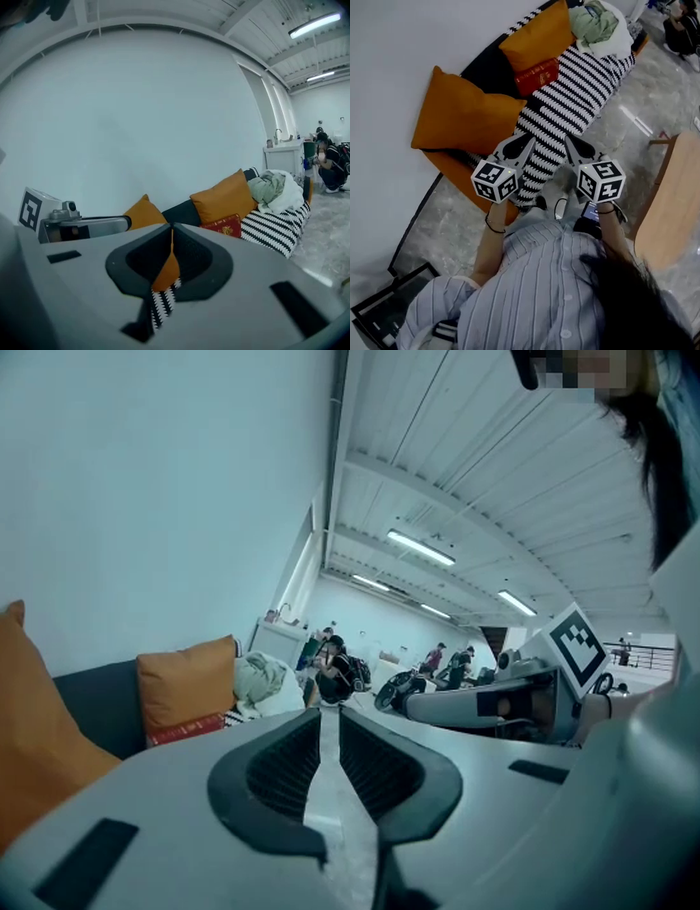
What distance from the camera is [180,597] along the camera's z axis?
1.836ft

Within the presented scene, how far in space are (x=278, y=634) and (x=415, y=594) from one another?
3.74 metres

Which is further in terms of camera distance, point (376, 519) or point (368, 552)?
point (368, 552)

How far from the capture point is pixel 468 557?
9.515ft

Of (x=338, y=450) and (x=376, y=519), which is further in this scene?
(x=376, y=519)

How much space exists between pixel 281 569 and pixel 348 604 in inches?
109.97

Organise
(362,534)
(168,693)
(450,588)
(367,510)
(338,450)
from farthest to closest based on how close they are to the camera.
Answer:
(450,588) → (362,534) → (367,510) → (338,450) → (168,693)

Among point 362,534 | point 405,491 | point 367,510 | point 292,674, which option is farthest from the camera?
point 362,534

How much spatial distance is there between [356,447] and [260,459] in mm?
1606

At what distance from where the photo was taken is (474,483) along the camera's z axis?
1.55 m

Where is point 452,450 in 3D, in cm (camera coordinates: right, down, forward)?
(102.2, -167.4, 128.3)

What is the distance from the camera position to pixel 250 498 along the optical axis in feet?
2.51

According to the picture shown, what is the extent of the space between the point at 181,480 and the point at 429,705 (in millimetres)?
771

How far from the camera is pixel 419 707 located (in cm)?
15.3

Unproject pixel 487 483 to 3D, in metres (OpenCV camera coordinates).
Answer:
(1.486, -1.488, 1.465)

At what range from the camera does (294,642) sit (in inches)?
67.21

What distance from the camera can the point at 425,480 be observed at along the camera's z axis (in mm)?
1786

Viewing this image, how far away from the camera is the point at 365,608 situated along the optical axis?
4564mm

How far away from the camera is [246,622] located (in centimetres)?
136.0

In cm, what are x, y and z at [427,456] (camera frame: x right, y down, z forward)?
(83.1, -174.6, 147.0)

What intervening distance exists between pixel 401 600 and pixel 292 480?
12.874 ft

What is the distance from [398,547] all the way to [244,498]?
3.31 m

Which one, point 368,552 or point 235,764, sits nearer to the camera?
point 235,764
